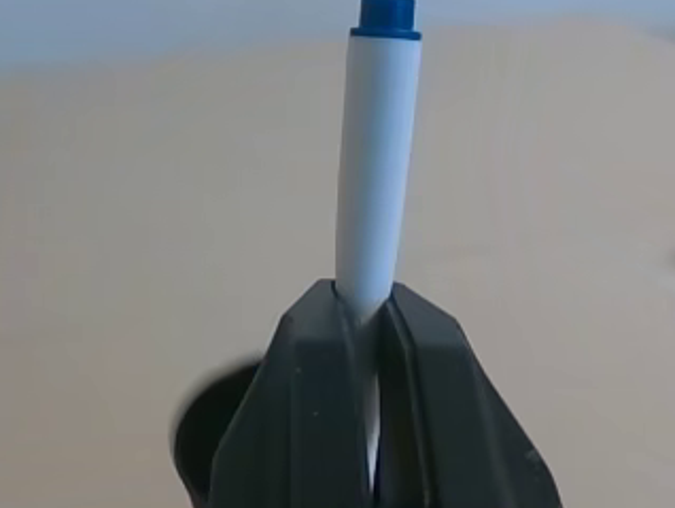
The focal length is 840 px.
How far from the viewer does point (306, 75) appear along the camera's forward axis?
0.98 metres

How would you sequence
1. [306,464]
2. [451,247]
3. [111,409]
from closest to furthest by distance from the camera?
[306,464], [111,409], [451,247]

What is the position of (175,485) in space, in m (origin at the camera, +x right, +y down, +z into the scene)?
(-0.078, 0.111, 0.398)

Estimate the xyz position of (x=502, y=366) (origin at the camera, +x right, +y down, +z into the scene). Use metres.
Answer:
(0.093, 0.064, 0.483)

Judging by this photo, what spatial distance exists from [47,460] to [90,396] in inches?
2.05

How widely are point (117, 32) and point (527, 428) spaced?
800 millimetres

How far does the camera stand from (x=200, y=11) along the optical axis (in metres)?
1.07

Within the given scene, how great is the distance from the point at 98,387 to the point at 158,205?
0.774 feet

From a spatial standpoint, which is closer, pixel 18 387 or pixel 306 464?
pixel 306 464

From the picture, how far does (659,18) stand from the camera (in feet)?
4.51

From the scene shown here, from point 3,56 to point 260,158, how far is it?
445mm

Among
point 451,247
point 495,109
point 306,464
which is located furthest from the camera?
point 495,109

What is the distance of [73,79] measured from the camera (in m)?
0.97

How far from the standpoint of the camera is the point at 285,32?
1.13m

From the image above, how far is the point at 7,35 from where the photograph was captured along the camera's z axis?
0.99 metres

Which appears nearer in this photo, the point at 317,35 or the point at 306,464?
the point at 306,464

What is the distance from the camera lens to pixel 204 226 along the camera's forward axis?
2.080 ft

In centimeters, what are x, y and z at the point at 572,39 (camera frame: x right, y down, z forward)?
(30.6, -28.2, 112.6)

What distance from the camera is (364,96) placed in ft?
0.37

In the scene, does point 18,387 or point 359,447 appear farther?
point 18,387

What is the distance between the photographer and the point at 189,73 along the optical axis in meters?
0.98

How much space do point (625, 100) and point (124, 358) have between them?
2.079 feet

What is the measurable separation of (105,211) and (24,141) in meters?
0.20
